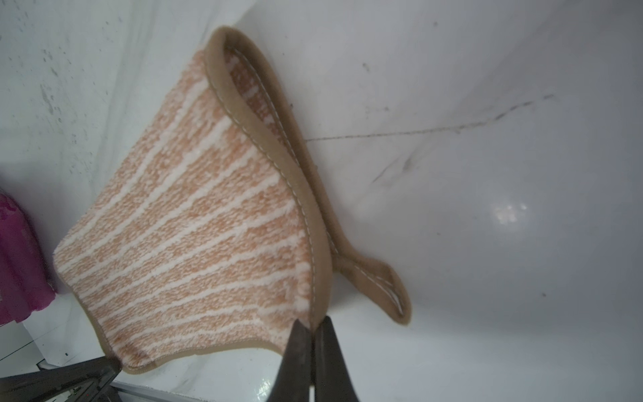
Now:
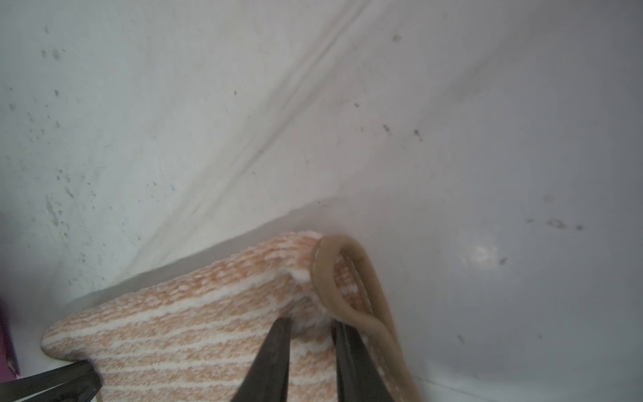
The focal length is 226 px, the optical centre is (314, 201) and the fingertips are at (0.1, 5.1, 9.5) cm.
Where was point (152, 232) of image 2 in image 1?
[114, 80]
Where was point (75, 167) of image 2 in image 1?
[52, 40]
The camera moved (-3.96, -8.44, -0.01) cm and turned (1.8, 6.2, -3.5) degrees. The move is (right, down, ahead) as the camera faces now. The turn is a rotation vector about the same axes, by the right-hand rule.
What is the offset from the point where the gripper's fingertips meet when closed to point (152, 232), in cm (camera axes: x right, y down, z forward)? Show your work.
Same point in image 1: (114, 80)
Lens distortion: small
With the camera's turn undone = (114, 80) rotated by (-1.8, -6.2, 3.5) degrees = (79, 63)
Parallax in y = 63 − 232 = -169 px
Pixels from centre = 63 − 201 = -138 px
Depth = (focal length × move down − pixels from centre × move ahead) ÷ parallax = (226 × (-8.44) − (-138) × (-0.01)) ÷ (-169) = (-1907.44 − 1.38) ÷ (-169) = -1908.82 ÷ (-169) = 11.3 cm
Right of the camera = (x − centre x) × depth ÷ focal length = (152 − 314) × 11.3 ÷ 226 = -8.1 cm
Down from the camera = (y − centre y) × depth ÷ focal length = (232 − 201) × 11.3 ÷ 226 = 1.6 cm
From the fingertips = (right, down, depth) − fingertips = (-8.1, 1.6, 11.3) − (0.1, 5.1, 9.5) = (-8.2, -3.5, 1.8) cm
Between the fingers? no
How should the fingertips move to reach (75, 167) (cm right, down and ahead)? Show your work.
Same point in image 1: (52, 40)
Lens distortion: small
With the camera's turn undone = (52, 40) rotated by (-1.8, -6.2, 3.5) degrees = (6, 10)
Parallax in y = 10 − 167 = -157 px
Pixels from centre = 10 − 201 = -191 px
Depth = (focal length × move down − pixels from centre × move ahead) ÷ parallax = (226 × (-8.44) − (-191) × (-0.01)) ÷ (-157) = (-1907.44 − 1.91) ÷ (-157) = -1909.35 ÷ (-157) = 12.2 cm
Right of the camera ≈ -13.0 cm
Down from the camera ≈ -1.7 cm
From the fingertips = (right, down, depth) − fingertips = (-13.0, -1.7, 12.2) − (0.1, 5.1, 9.5) = (-13.1, -6.8, 2.7) cm
Between the fingers? no
